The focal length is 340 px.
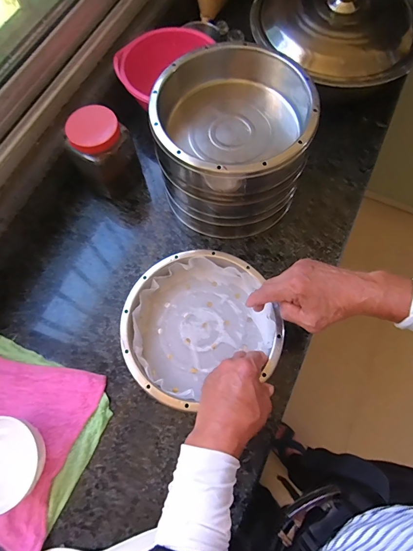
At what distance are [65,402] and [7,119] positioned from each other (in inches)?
17.68

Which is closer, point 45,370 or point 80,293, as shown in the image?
point 45,370

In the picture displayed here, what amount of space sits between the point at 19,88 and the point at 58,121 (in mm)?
72

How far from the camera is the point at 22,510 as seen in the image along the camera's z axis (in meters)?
0.459

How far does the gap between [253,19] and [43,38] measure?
387 mm

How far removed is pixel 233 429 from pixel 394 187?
185.7 centimetres

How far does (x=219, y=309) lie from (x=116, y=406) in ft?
0.707

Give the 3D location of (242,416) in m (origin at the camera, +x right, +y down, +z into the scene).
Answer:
(0.039, 0.153, 0.367)

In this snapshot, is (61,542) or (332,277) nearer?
(332,277)

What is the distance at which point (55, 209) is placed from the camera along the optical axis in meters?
0.602

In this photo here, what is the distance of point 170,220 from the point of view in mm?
621

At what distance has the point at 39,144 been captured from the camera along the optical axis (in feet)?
1.901

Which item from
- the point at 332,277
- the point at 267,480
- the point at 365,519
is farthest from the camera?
the point at 267,480

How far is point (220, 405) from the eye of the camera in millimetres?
381

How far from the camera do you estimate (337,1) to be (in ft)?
2.005

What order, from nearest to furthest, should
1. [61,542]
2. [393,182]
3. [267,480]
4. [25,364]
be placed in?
[61,542]
[25,364]
[267,480]
[393,182]

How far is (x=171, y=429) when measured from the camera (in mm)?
500

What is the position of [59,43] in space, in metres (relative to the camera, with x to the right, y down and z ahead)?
(-0.249, -0.393, 0.572)

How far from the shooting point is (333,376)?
1.148 m

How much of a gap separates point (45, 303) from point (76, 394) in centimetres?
16.4

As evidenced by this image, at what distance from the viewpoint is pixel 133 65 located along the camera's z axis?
622 mm

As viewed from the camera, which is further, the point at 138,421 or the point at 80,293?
the point at 80,293

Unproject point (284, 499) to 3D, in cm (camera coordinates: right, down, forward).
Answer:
(25.3, 72.7, 109.8)
